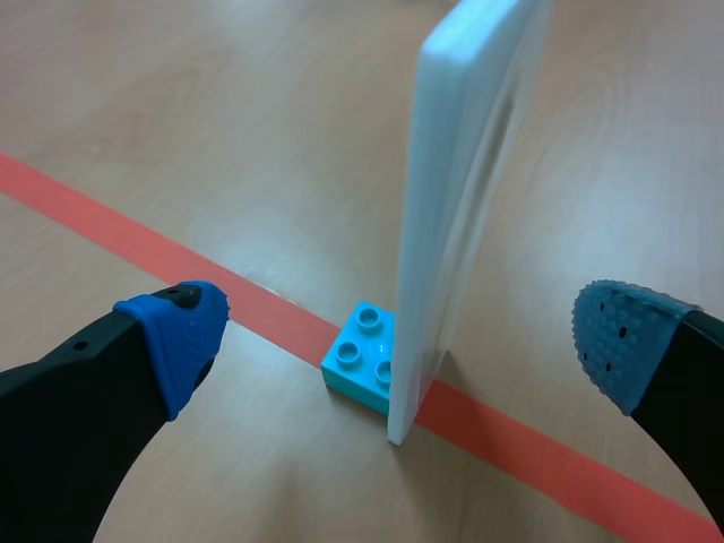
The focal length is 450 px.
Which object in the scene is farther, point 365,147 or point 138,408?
point 365,147

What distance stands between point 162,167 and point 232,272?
0.075 metres

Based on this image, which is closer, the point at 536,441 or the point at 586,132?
the point at 536,441

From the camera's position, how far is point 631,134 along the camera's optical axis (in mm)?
236

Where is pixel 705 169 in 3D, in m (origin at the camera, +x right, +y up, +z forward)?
(0.173, 0.057, 0.224)

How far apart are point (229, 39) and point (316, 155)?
0.118 m

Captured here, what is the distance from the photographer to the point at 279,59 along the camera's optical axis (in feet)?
0.875

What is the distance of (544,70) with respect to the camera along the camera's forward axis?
0.873 ft

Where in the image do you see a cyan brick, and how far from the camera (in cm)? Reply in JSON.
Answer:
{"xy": [360, 360], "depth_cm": 15.9}

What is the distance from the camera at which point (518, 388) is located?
16.8cm

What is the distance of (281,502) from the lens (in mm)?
147

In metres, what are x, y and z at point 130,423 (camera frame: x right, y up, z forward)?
(-0.044, -0.027, 0.083)

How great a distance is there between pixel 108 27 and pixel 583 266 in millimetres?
316

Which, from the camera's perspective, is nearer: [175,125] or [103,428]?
[103,428]

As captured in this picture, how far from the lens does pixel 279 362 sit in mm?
173

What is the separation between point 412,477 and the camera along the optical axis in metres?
0.152

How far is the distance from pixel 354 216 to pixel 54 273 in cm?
13.4

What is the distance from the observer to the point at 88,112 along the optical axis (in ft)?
0.796

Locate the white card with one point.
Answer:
(464, 170)
